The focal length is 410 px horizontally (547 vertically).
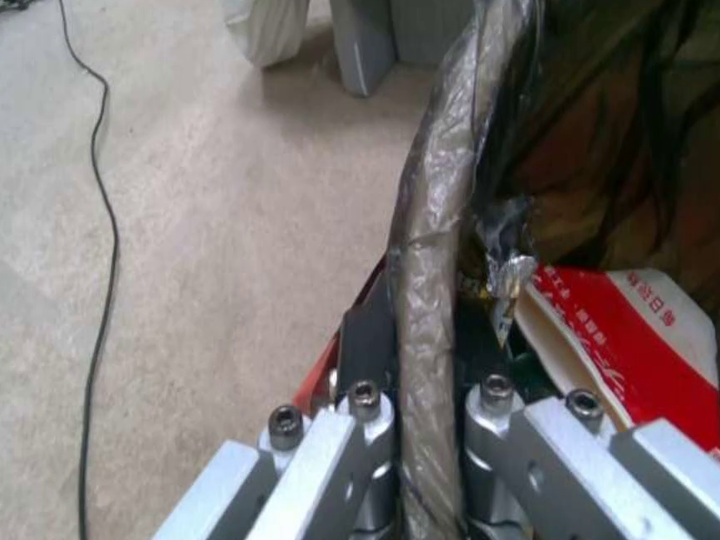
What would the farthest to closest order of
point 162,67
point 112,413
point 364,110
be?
point 162,67 → point 364,110 → point 112,413

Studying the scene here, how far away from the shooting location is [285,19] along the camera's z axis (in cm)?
63.2

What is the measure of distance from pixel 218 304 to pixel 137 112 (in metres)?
0.406

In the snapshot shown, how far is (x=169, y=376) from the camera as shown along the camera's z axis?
1.438 feet

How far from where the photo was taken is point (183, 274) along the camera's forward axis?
50.9 centimetres

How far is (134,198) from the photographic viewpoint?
598 mm

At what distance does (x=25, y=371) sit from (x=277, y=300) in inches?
11.74

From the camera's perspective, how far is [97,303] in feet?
1.657

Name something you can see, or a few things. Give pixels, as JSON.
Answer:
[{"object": "red-white wrapper", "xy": [638, 337]}]

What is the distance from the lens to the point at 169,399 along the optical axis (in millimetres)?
424

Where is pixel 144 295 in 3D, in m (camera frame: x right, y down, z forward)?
(-0.266, 0.024, 0.500)

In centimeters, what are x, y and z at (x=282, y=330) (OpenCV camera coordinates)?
(-8.6, 5.1, 45.1)

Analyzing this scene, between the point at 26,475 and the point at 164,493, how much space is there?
0.152m

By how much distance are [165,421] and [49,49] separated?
0.857m

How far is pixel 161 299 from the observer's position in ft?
1.620

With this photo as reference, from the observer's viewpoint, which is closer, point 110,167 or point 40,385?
point 40,385

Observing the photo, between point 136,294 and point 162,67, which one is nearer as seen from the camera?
point 136,294

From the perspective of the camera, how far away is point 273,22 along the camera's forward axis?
62.4 cm
